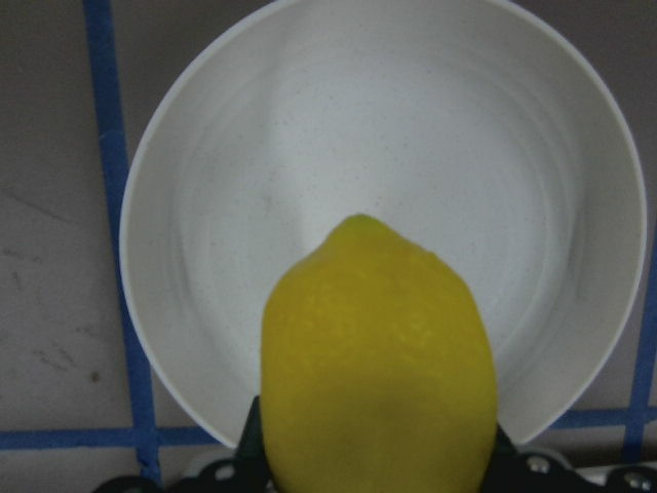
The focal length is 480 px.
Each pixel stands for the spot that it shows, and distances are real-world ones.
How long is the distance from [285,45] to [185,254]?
0.088 m

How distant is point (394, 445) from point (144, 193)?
0.391ft

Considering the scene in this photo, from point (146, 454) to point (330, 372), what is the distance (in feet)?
0.500

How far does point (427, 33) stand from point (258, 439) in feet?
0.487

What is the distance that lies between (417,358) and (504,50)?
0.124m

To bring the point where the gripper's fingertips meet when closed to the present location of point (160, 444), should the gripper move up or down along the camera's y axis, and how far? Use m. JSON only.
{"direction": "down", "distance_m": 0.033}

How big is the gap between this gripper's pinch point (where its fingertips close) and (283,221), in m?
0.082

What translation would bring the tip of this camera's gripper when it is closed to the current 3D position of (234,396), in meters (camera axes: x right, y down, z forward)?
(-0.052, 0.005, 0.039)

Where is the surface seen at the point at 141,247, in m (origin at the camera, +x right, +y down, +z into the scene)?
(-0.070, 0.000, 0.176)

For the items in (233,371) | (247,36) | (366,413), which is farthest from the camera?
(233,371)

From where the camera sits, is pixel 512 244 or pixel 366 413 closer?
pixel 366 413

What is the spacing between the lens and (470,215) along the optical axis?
201 mm

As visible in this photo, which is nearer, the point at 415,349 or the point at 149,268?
the point at 415,349

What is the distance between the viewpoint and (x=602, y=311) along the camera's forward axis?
0.196m

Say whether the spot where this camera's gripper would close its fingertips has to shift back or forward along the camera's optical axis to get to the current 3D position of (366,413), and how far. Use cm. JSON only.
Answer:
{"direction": "back", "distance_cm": 4.9}

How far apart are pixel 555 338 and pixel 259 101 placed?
159 millimetres

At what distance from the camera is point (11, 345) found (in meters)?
0.203

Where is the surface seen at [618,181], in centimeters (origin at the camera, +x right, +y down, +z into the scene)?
(11.1, -2.5, 18.4)

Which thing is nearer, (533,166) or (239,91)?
(239,91)

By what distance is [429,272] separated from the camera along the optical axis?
127 mm

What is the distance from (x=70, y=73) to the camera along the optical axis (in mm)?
180

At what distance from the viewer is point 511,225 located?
0.665 feet

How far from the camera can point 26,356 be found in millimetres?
205

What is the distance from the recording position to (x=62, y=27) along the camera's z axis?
0.577 feet

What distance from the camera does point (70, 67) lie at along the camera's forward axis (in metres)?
0.179

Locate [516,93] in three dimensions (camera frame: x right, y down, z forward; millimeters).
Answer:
(72, -59, 184)

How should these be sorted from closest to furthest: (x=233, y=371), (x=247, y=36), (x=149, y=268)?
1. (x=247, y=36)
2. (x=149, y=268)
3. (x=233, y=371)
